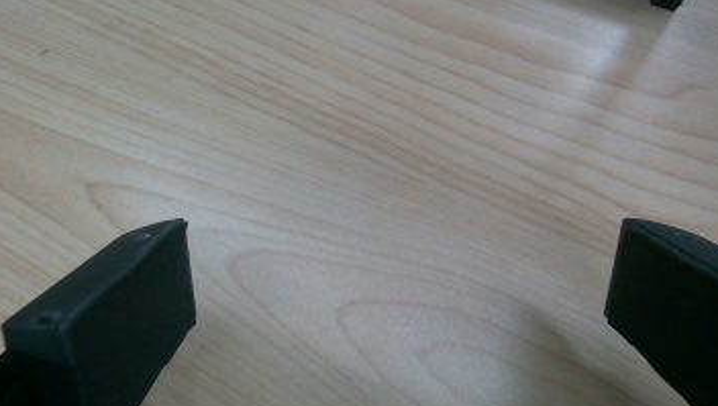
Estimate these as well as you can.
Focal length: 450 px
Input: Is it pixel <388, 398> or pixel <135, 313> that's closer to the camera?
A) pixel <135, 313> B) pixel <388, 398>
Output: A
Input: From where the camera stands, is the tabletop at <400, 298> or pixel <17, 111> closer?
A) the tabletop at <400, 298> B) pixel <17, 111>
Output: A
Input: Quick one: depth of pixel <196, 203>?
A) 23.0 centimeters B) 11.9 centimeters C) 6.2 centimeters
Output: B
Input: How far does the camera sit from pixel <135, 31>?
A) 22.8 centimeters B) 15.3 centimeters
Output: B
Input: Estimate the distance between the camera and pixel <525, 103>.
A) 8.8 centimeters B) 14.6 centimeters
Output: B
